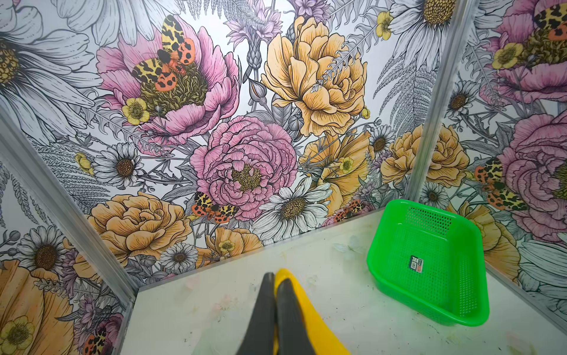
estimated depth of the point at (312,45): 0.543 m.
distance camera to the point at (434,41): 0.628 m.
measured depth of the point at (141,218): 0.621 m.
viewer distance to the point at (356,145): 0.726 m.
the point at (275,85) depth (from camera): 0.562 m.
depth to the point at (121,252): 0.654 m.
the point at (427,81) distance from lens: 0.686 m.
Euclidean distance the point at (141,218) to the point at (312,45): 0.697 m.
